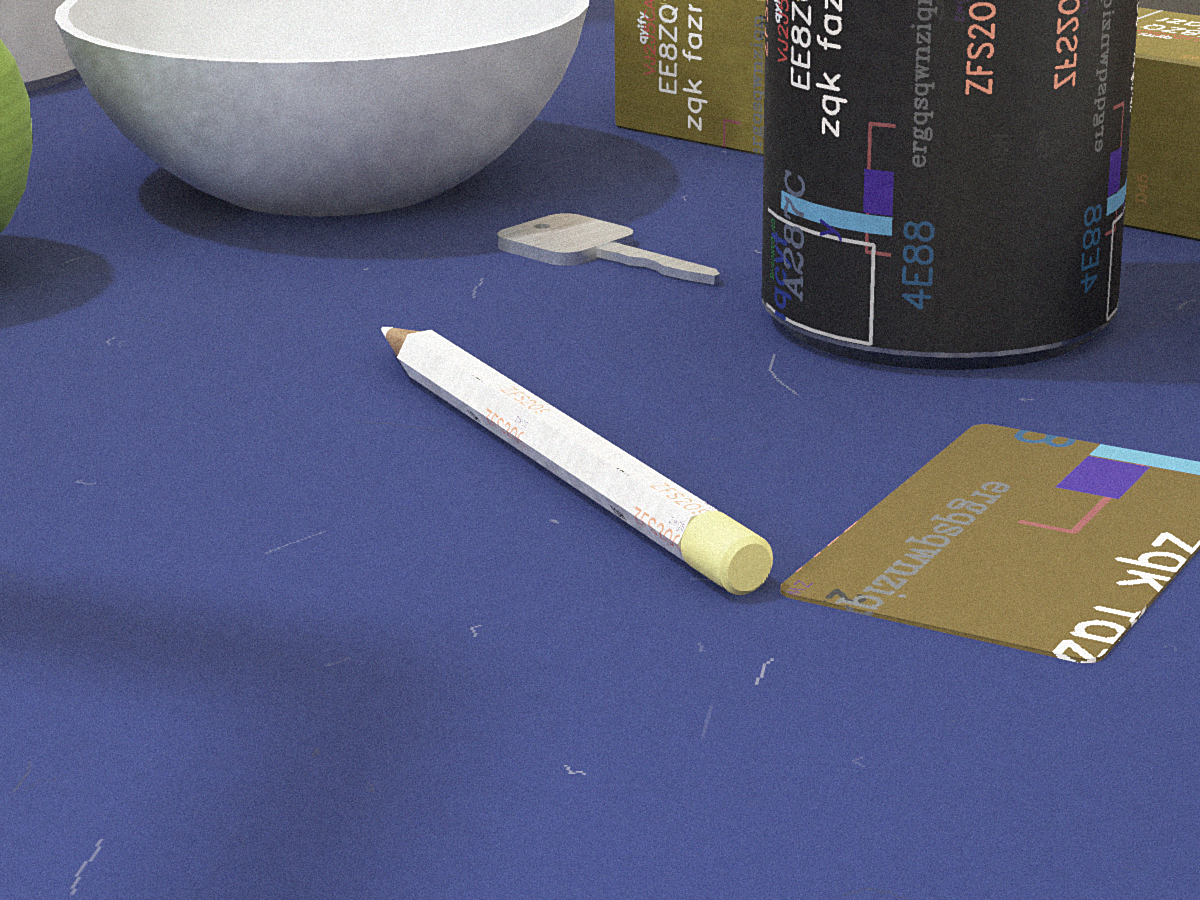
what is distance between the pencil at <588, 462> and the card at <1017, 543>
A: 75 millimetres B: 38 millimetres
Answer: A: 75 millimetres
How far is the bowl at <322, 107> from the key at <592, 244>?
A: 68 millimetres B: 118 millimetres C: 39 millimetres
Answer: A: 68 millimetres
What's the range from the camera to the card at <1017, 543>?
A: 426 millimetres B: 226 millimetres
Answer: A: 426 millimetres
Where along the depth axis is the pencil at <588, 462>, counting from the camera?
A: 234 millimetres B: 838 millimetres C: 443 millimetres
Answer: C: 443 millimetres
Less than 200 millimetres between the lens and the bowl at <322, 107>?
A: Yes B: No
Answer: B: No
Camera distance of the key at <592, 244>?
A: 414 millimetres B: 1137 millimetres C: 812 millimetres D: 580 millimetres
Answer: D: 580 millimetres
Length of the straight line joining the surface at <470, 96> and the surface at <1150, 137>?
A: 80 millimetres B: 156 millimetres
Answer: B: 156 millimetres
